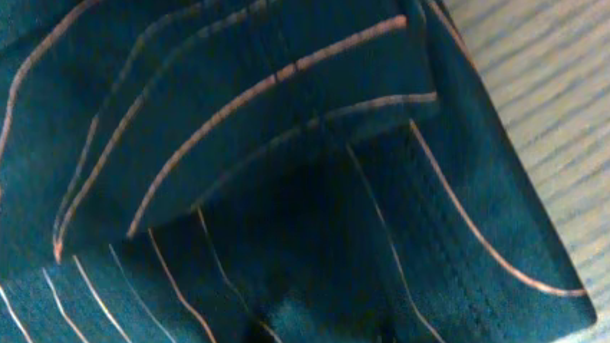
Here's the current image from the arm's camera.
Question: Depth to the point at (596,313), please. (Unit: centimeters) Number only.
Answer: 10.0

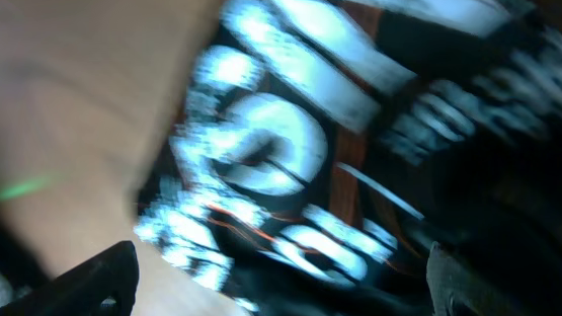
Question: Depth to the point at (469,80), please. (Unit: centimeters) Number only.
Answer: 8.4

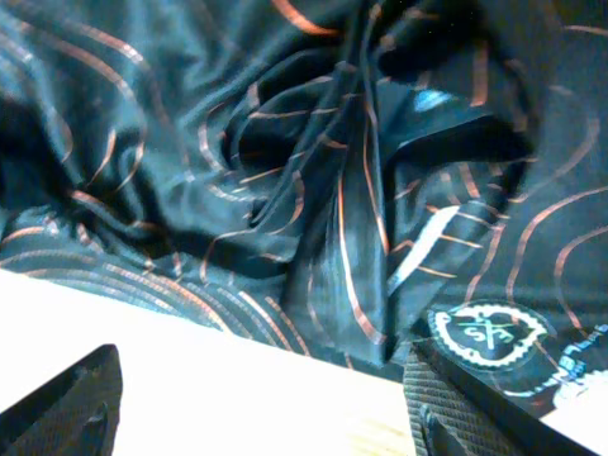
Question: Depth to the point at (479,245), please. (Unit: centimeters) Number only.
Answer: 14.9

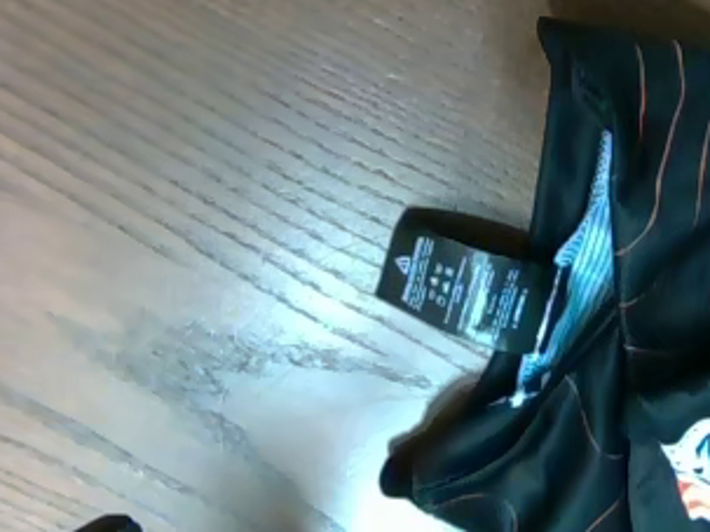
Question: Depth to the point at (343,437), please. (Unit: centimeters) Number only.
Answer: 25.7

